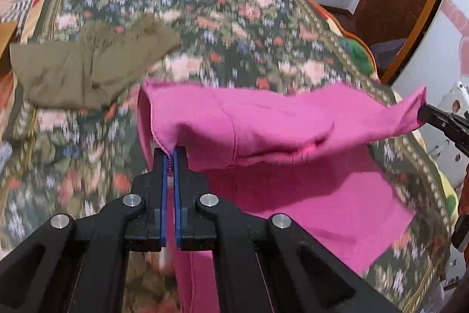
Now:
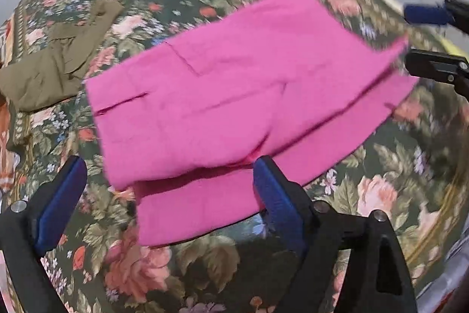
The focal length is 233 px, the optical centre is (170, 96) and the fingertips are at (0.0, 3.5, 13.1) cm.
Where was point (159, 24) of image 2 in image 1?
[216, 77]
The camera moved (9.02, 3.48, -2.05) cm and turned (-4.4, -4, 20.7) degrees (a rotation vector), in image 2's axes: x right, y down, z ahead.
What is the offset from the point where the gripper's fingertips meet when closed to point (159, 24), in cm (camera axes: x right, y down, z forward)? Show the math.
In image 1: (216, 77)
Lens distortion: small
Corrected for the turn = (216, 77) rotated by (4.4, 4, -20.7) degrees = (220, 40)
Parallax in x = 220 - 159 = 61 px
Pixels from centre = 220 - 170 = 50 px
Depth = (focal length · move right - pixels from centre · move ahead) / parallax = (233 · 9.02 - 50 · (-2.05)) / 61 = (2101.66 - (-102.5)) / 61 = 2204.16 / 61 = 36.1 cm
Right of the camera ≈ -1.7 cm
Down from the camera ≈ -11.6 cm
Offset = (right, down, depth) - fingertips = (-1.7, -11.6, 36.1) - (0.0, 3.5, 13.1) = (-1.7, -15.1, 23.0) cm
Between the fingers? no
